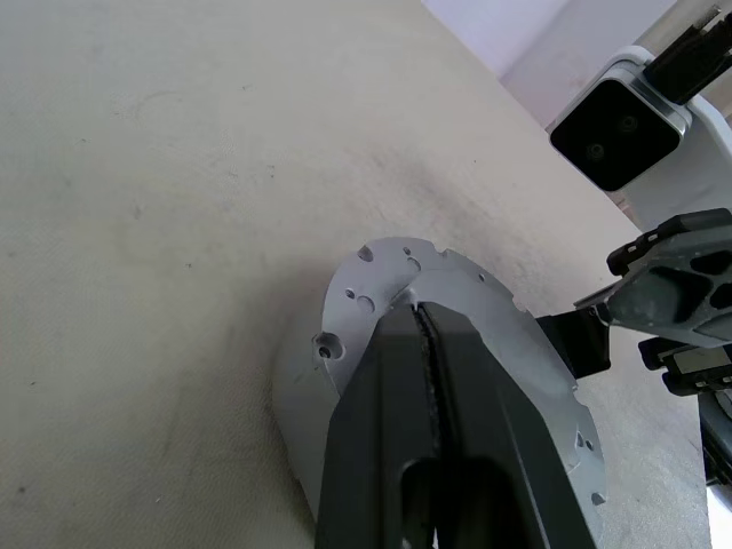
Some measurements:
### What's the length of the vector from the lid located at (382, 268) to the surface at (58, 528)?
My estimate is 8.7 centimetres.

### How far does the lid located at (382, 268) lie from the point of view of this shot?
It's roughly 12.0 centimetres from the lens.

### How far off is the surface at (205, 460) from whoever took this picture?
It's roughly 10.3 centimetres from the lens.

